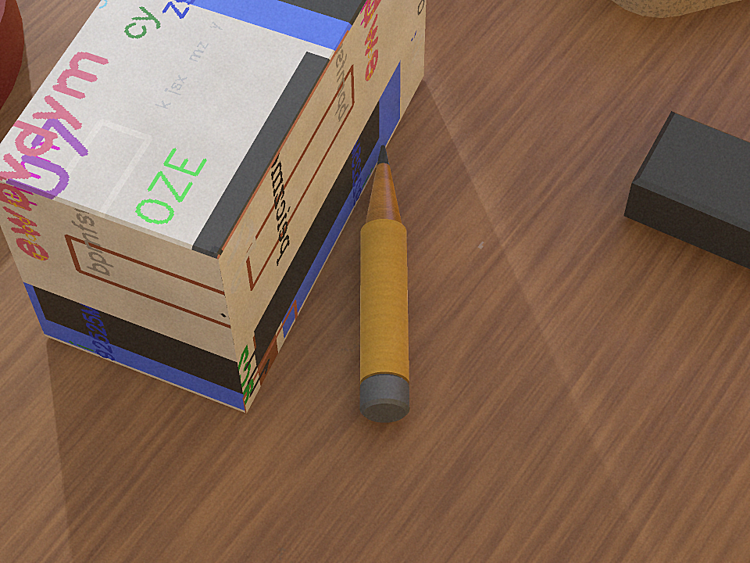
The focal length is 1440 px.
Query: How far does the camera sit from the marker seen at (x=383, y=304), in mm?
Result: 388
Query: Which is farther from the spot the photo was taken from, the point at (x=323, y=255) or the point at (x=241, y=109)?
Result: point at (x=323, y=255)
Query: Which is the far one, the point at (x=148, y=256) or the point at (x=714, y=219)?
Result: point at (x=714, y=219)
